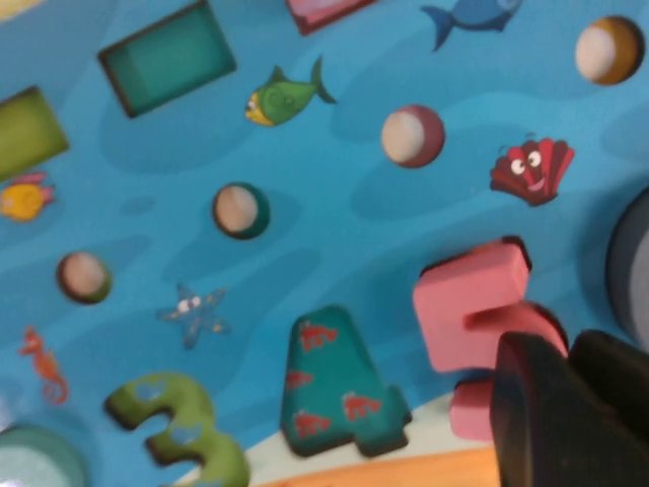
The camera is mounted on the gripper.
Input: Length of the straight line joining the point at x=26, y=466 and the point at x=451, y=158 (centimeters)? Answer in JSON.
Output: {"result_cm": 13.5}
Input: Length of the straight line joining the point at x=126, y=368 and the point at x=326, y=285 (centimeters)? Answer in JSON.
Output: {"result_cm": 5.8}
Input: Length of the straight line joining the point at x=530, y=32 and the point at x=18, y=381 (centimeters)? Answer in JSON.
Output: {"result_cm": 15.3}
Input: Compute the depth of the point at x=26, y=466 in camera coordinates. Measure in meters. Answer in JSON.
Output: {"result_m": 0.164}
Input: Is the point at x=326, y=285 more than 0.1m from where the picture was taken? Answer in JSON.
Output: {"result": true}
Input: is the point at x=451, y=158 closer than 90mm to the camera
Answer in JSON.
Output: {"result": false}
